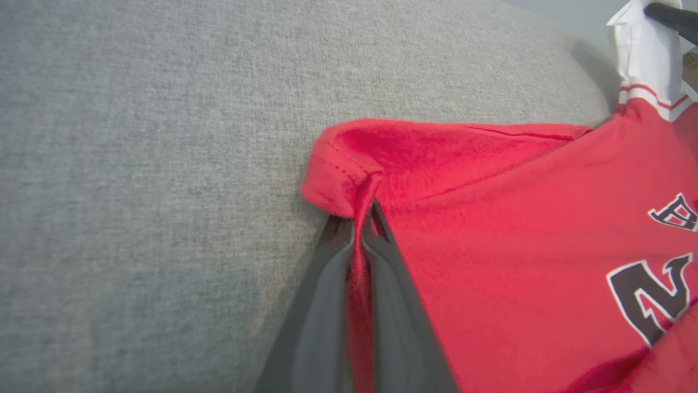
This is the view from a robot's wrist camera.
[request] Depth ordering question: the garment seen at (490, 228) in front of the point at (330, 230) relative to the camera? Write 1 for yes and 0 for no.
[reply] 0
